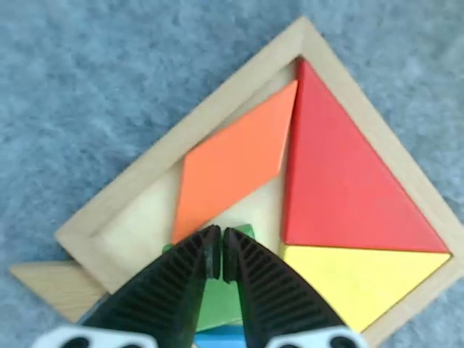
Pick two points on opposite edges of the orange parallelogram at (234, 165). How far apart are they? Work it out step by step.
Real span ~ 2.6 cm
Opposite edges: (214, 133), (252, 191)
Span in the image = sqrt((252 - 214)**2 + (191 - 133)**2) = 69 px
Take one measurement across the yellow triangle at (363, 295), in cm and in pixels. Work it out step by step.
Real span ~ 3.5 cm
Opposite edges: (362, 331), (366, 249)
Span in the image = sqrt((366 - 362)**2 + (331 - 249)**2) = 82 px
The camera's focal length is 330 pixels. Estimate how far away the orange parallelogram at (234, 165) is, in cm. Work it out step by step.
Depth = focal length * real span / span in the image = 330 * 2.6 / 69 = 12.4 cm
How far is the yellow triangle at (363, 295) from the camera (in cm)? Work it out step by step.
Depth = focal length * real span / span in the image = 330 * 3.5 / 82 = 14.1 cm
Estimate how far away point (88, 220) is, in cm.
12.0
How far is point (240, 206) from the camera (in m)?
0.13
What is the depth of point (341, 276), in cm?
13.2
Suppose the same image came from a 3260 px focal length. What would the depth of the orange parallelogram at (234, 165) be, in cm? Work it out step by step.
Depth = focal length * real span / span in the image = 3260 * 2.6 / 69 = 122.8 cm
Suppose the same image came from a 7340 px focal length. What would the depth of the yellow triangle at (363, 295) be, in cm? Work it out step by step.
Depth = focal length * real span / span in the image = 7340 * 3.5 / 82 = 313.3 cm
